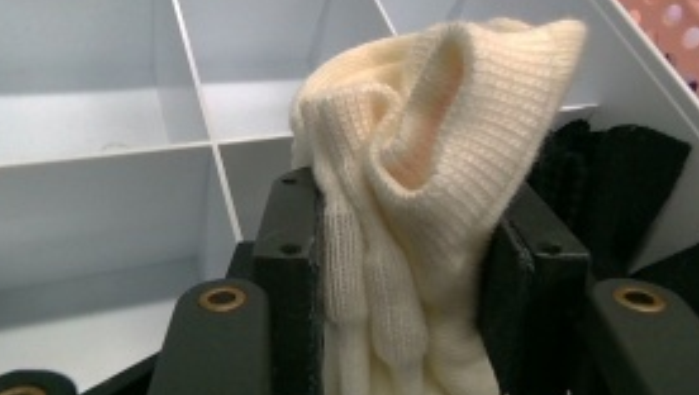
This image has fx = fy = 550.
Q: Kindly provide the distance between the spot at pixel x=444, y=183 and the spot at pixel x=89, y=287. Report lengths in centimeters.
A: 11.4cm
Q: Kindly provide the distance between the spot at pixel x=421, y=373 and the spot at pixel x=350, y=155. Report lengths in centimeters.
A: 3.8cm
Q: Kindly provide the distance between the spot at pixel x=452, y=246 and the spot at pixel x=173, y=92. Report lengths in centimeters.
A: 11.1cm
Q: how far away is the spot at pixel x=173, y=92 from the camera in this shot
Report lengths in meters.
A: 0.163m
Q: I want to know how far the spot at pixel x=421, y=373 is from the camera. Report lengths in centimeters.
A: 9.2cm
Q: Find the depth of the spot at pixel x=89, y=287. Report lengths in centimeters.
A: 15.1cm
